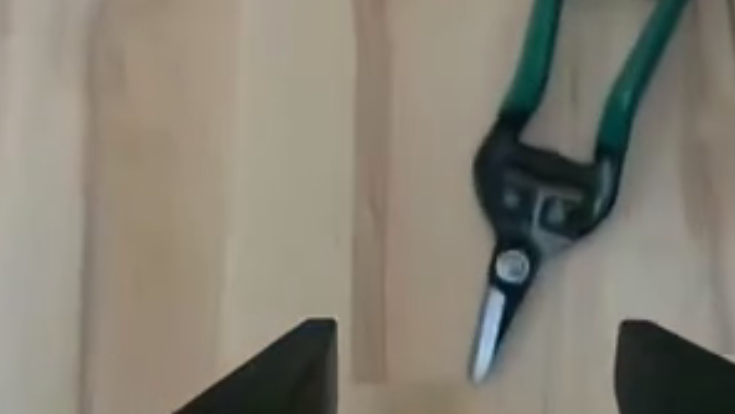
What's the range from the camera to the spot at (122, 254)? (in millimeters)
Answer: It's about 282 mm away.
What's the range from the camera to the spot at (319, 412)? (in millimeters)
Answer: It's about 90 mm away.
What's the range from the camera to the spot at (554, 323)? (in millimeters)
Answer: It's about 254 mm away.
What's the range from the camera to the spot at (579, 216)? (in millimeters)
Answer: It's about 253 mm away.
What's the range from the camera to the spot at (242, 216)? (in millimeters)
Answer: It's about 279 mm away.
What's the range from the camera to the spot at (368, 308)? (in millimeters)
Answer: It's about 265 mm away.
